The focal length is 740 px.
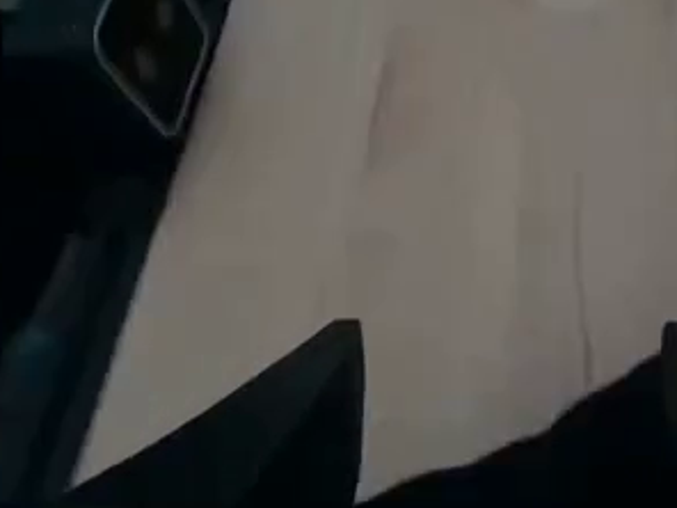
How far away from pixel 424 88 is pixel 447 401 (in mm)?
96

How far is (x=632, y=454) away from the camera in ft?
0.530

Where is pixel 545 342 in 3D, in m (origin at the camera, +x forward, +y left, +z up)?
(0.182, -0.052, -0.022)

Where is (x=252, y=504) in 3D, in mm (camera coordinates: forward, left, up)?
(66, 7, -21)

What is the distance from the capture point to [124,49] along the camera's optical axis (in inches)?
7.70

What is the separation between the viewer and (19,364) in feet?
0.687

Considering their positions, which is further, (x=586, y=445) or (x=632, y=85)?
(x=632, y=85)

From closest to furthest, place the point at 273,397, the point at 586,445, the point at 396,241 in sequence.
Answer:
the point at 273,397, the point at 586,445, the point at 396,241

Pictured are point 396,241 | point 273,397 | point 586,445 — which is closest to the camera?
point 273,397

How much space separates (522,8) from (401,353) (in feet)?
0.391

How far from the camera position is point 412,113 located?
220 mm

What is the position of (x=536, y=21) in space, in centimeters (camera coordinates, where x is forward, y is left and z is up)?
(22.6, -6.2, 7.3)

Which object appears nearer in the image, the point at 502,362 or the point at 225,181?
the point at 502,362

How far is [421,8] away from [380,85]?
1.31 inches

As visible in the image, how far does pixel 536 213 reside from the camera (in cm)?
19.8

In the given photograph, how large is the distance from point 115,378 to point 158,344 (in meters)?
0.013

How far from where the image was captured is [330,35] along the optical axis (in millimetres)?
240

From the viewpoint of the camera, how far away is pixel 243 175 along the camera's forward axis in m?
0.223

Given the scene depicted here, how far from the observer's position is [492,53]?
224 millimetres

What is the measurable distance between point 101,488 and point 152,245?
0.157 metres

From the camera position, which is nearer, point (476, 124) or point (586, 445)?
point (586, 445)

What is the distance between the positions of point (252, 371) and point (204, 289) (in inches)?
1.11

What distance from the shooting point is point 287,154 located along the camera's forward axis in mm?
223
